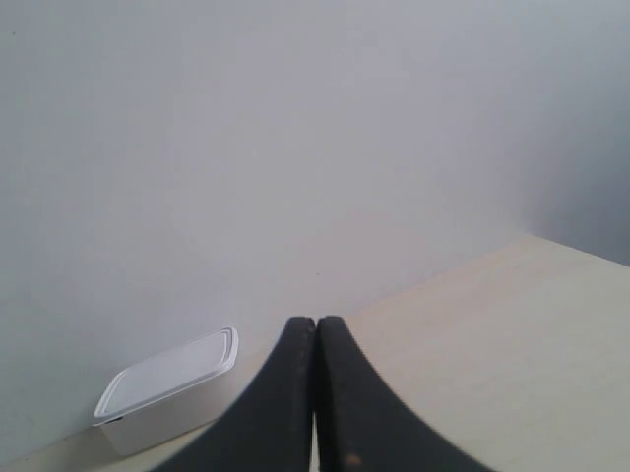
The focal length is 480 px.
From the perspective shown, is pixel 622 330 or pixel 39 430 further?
pixel 39 430

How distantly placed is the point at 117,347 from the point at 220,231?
0.21 m

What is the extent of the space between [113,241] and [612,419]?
0.53m

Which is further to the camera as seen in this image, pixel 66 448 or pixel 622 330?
pixel 66 448

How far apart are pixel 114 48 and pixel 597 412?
1.856ft

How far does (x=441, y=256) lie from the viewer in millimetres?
734

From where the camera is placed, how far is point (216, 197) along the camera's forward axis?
60.1 cm

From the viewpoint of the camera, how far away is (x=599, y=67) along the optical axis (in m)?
0.69

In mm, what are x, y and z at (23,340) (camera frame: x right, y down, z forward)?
(-357, 152, 602)

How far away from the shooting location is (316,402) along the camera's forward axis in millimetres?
100

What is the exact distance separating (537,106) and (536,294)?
268 millimetres

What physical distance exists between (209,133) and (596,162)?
581 mm

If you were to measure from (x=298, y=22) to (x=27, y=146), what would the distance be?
32.6 cm

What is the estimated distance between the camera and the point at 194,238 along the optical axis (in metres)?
0.61

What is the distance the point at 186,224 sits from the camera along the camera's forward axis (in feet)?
1.98

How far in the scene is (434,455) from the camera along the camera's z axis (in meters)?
0.06

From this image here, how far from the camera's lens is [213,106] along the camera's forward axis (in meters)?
0.56

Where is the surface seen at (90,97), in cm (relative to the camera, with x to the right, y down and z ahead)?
(-23.9, -12.8, 52.4)

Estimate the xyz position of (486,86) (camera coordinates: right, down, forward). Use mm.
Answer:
(232, -176, 655)

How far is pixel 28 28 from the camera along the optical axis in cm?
48.5
